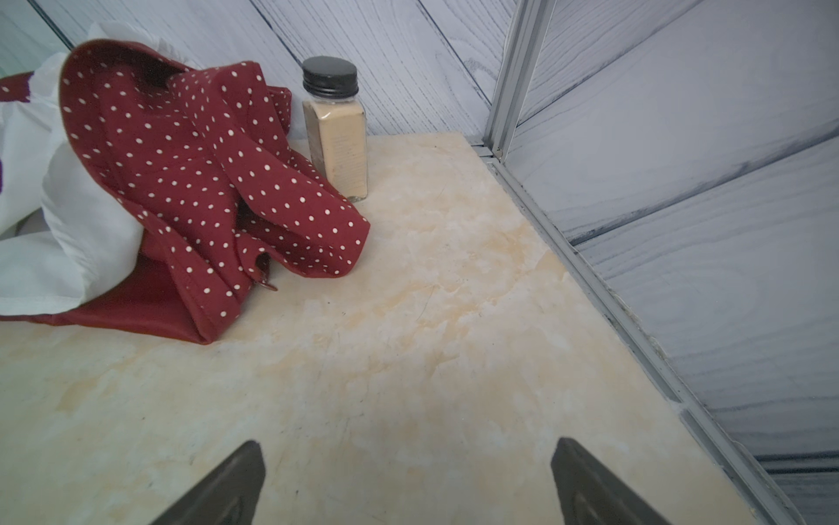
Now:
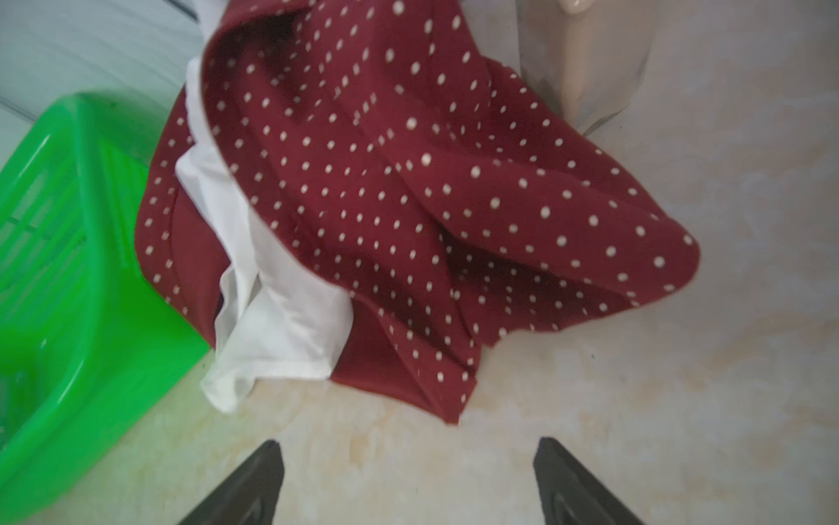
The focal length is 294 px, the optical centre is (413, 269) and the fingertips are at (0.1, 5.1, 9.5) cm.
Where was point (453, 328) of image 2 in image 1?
[227, 253]
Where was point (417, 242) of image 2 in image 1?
[217, 201]
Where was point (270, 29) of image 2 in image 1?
[147, 69]
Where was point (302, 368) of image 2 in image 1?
[39, 303]
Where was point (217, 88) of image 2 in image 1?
[83, 66]
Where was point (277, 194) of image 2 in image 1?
[100, 145]
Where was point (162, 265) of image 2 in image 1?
out of view
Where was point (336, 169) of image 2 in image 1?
[166, 153]
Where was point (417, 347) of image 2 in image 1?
[192, 264]
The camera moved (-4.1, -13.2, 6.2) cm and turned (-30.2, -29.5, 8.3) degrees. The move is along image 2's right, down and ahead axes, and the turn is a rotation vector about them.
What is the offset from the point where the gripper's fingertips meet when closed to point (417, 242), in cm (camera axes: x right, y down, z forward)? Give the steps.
Same point in image 1: (217, 201)
Lens distortion: small
Without the rotation = (217, 201) rotated by (30.2, 29.5, -8.3) degrees = (351, 54)
Parallax in y = 54 − 242 = -188 px
Pixels from centre = 54 − 269 = -215 px
Depth = (focal length × move down − pixels from centre × move ahead) / parallax = (294 × (-13.2) − (-215) × 6.2) / (-188) = (-3880.8 − (-1333)) / (-188) = -2547.8 / (-188) = 13.6 cm
Right of the camera = (x − centre x) × depth / focal length = (417 − 413) × 13.6 / 294 = 0.2 cm
Down from the camera = (y − centre y) × depth / focal length = (242 − 269) × 13.6 / 294 = -1.2 cm
From the fingertips = (right, down, depth) − fingertips = (0.2, -1.2, 13.6) − (0.1, 5.1, 9.5) = (0.1, -6.3, 4.1) cm
Is that point where the fingertips would close? no
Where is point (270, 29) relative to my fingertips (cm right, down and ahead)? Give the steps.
Same point in image 1: (147, 69)
Lens distortion: small, but non-square pixels can throw off triangulation
Estimated depth ≈ 14.6 cm
Right of the camera ≈ -7.1 cm
Down from the camera ≈ -11.2 cm
From the fingertips = (right, down, depth) − fingertips = (-7.1, -11.2, 14.6) − (0.1, 5.1, 9.5) = (-7.2, -16.3, 5.1) cm
Is that point where the fingertips would close? no
